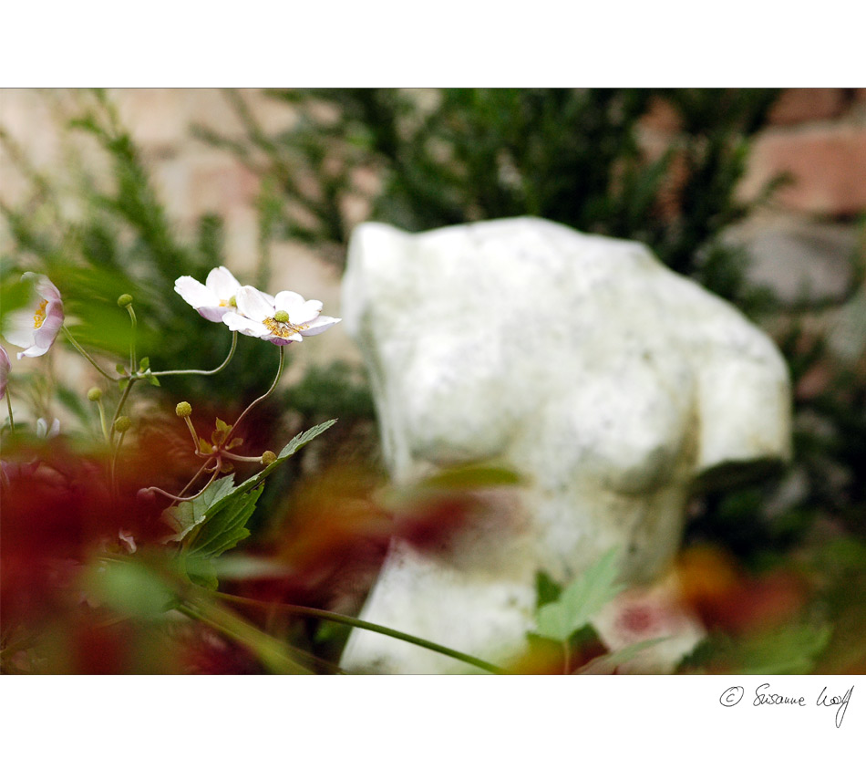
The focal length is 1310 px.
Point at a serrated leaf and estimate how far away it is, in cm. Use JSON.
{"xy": [280, 459], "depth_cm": 61.0}
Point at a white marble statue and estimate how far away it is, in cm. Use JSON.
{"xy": [546, 414], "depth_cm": 108.8}
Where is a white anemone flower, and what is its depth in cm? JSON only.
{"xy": [277, 317], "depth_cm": 64.1}
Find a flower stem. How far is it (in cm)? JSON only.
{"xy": [363, 625], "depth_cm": 68.1}
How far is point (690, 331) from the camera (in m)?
1.150
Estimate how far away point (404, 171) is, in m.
1.574
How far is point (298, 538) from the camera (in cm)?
71.9
